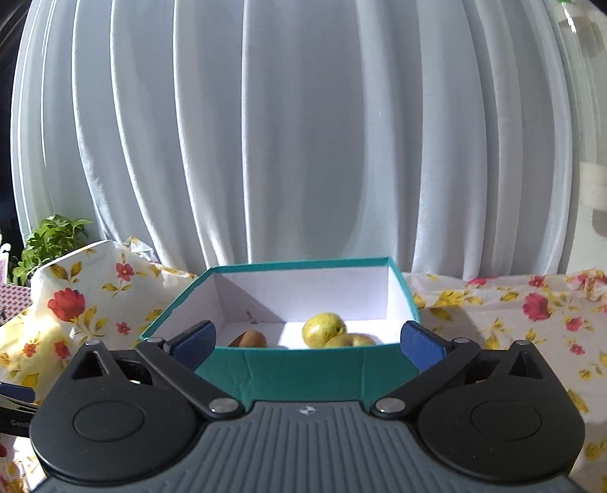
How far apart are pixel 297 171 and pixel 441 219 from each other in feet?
0.950

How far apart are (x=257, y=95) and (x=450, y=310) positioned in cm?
50.1

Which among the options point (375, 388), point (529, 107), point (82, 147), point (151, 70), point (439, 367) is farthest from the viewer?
point (82, 147)

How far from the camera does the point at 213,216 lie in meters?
0.544

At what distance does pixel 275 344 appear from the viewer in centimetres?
41.0

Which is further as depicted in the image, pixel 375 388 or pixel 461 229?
pixel 461 229

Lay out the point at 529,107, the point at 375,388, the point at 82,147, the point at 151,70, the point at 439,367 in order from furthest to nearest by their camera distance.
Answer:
the point at 82,147, the point at 151,70, the point at 529,107, the point at 375,388, the point at 439,367

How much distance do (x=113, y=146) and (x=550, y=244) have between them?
1067 millimetres

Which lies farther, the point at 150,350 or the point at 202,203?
the point at 202,203

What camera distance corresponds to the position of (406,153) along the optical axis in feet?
1.582

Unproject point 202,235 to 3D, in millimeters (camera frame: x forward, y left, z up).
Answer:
(561, 219, 41)

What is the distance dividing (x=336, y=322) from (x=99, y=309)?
1.402 feet

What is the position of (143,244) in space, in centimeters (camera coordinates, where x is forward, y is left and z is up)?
(62.8, 41.0, 2.9)

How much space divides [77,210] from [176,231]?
1.266 ft

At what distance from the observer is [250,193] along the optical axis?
512 millimetres

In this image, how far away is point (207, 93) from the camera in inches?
17.94

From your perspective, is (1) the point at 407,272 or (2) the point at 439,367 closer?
(2) the point at 439,367

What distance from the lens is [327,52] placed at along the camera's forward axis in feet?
1.397

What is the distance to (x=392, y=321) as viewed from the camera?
0.401m

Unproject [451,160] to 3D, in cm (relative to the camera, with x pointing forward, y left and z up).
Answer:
(45.2, -26.5, 17.5)

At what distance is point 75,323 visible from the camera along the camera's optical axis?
0.372 metres

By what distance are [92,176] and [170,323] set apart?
0.546 m

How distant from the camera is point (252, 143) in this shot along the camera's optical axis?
475mm
